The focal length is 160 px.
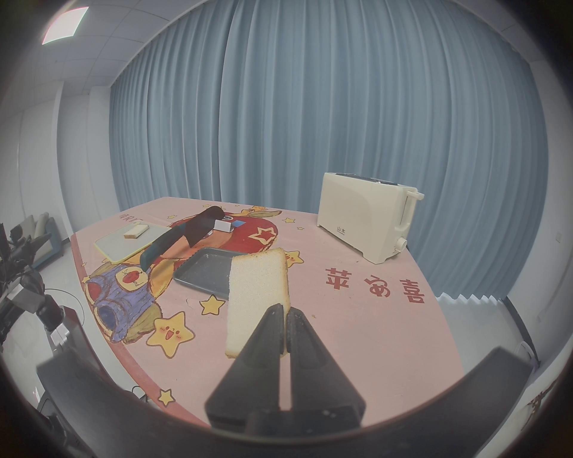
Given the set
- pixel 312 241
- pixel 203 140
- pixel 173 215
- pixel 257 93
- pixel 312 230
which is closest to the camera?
pixel 312 241

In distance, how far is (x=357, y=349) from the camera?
0.14 m

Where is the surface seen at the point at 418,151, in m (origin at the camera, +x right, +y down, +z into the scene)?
(0.788, -0.469, 0.691)

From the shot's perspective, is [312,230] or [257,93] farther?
[257,93]

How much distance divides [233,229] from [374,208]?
1.134 ft

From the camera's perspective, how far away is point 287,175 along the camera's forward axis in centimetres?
101.3

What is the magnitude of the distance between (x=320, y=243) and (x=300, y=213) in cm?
21.8

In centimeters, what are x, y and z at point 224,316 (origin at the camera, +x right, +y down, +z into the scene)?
(-8.1, 11.5, 17.9)

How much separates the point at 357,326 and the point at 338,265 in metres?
0.13

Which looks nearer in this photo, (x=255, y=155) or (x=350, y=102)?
(x=350, y=102)

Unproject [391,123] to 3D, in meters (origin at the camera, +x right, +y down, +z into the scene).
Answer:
(0.618, -0.629, 0.696)

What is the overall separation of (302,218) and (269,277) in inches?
16.70

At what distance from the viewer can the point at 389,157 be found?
780 millimetres

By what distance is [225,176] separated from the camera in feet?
3.72

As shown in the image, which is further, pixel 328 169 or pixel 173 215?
pixel 328 169

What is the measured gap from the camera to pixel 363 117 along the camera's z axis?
0.72 metres

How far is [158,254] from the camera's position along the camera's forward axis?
22.1 centimetres

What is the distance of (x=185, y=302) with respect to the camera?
0.623 feet

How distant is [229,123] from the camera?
3.173 feet

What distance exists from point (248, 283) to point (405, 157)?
3.545 feet

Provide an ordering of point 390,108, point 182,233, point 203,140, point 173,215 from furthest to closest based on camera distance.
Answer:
point 203,140
point 390,108
point 173,215
point 182,233

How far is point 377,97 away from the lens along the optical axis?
0.65 meters

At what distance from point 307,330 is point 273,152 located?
1.06 metres
